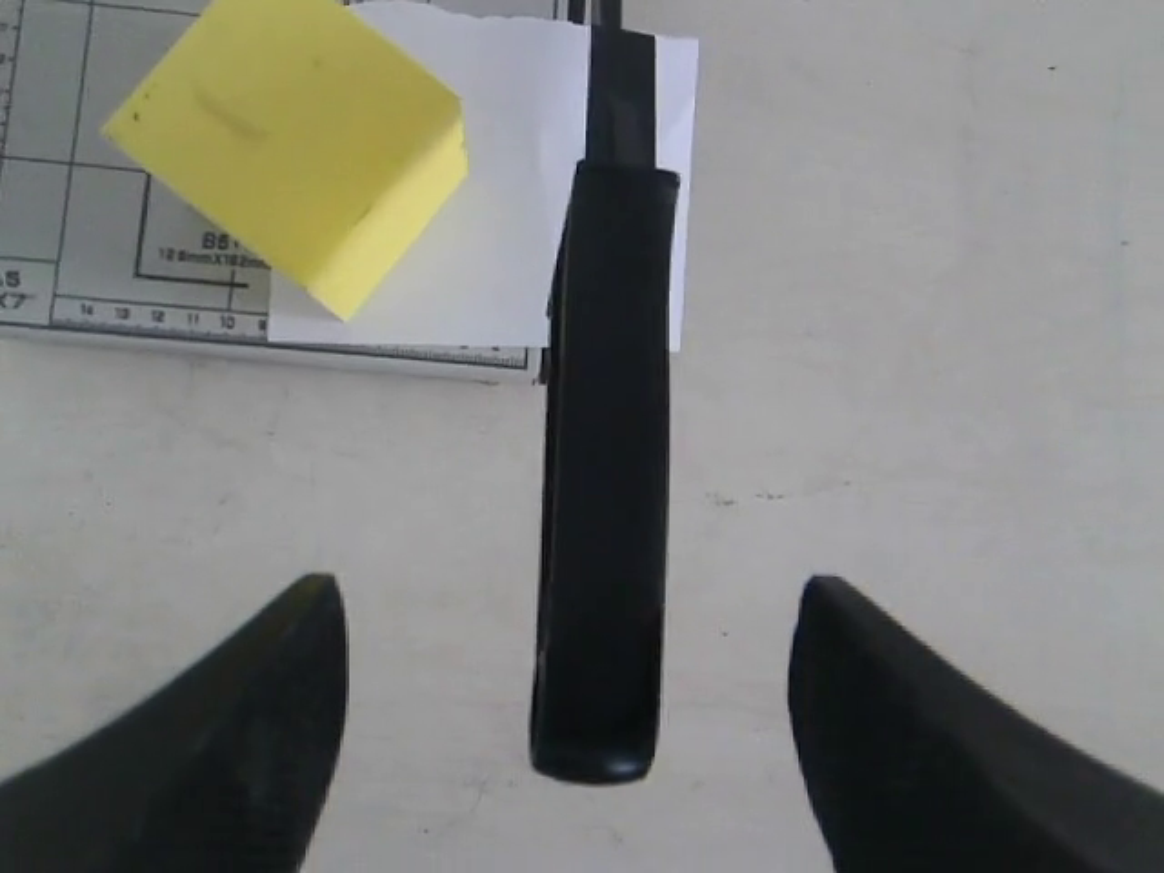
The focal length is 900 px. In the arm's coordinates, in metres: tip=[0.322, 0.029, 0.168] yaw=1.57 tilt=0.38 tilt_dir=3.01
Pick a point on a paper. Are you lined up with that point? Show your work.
Paper: pixel (519, 71)
Spot straight below the gripper: (567, 620)
Error right in the image ≈ -0.008 m
Error up in the image ≈ 0.138 m
Image right, in the arm's axes = (cos(yaw), sin(yaw)) = (cos(1.57), sin(1.57)) = (0.001, 1.000)
Image up, in the arm's axes = (-sin(yaw), cos(yaw)) = (-1.000, 0.001)
Move = error right × image right + error up × image up = -0.008 × (0.001, 1.000) + 0.138 × (-1.000, 0.001) = (-0.138, -0.008) m
Goal = tip + move = (0.322, 0.029) + (-0.138, -0.008) = (0.184, 0.021) m
Distance to move = √((-0.138)² + (-0.008)²) = 0.138 m
Lined up (within 0.02 m)? 0.138 ≥ 0.02, so no
